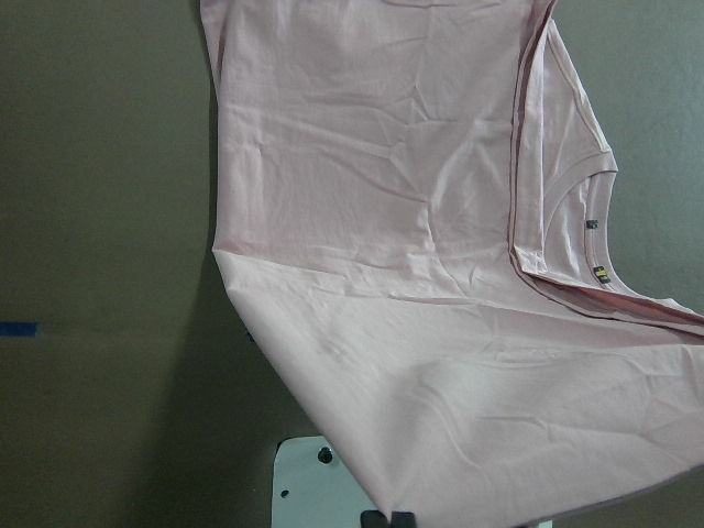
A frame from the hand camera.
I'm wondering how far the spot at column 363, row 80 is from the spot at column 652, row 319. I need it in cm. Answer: 31.6 cm
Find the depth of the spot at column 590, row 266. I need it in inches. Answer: 19.5 in
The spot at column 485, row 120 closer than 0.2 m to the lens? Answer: no
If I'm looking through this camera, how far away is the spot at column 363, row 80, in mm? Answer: 421 mm
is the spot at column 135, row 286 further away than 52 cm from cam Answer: no
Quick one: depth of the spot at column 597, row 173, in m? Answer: 0.494 m
